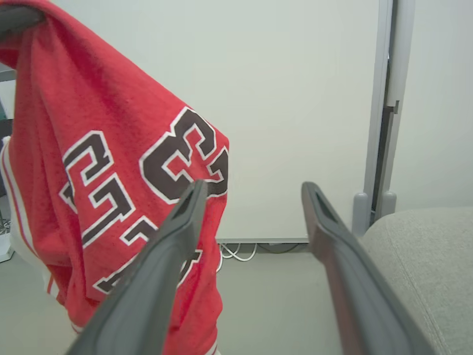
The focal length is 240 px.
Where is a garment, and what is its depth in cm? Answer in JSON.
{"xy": [110, 147], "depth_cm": 14.2}
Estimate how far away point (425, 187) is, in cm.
69.6
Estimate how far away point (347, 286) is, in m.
0.062
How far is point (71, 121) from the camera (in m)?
0.134
